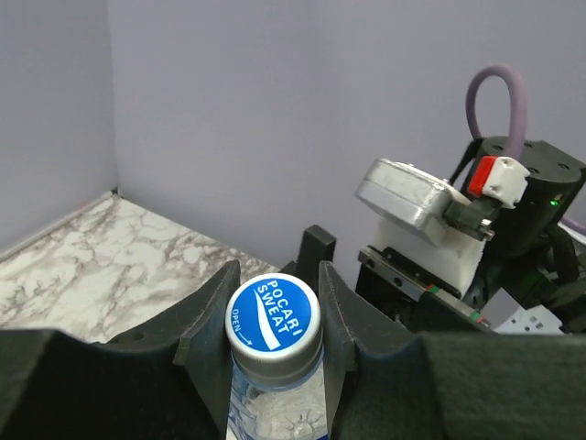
> From the camera's point of view, which is nearer: the blue cap located at x=273, y=316 or the surface at x=115, y=324?
The blue cap located at x=273, y=316.
> Could you check if the surface at x=518, y=20 is closer to the camera than 30 in? (Y/N)
Y.
> Seen from the camera, which is farther off, the surface at x=390, y=334 or the surface at x=146, y=168?
The surface at x=146, y=168.
> Would the surface at x=191, y=300 be farther from the viewpoint than the surface at x=445, y=154? (Y/N)
N.
> What's the spatial distance between the blue cap located at x=273, y=316 and the surface at x=146, y=168 in inches?
33.8 in.
> Quick check: how far is the surface at x=191, y=300 from the surface at x=390, y=334 in inches?
2.2 in.
> Find the depth of the surface at x=75, y=116. Give it in inches.
28.4 in.
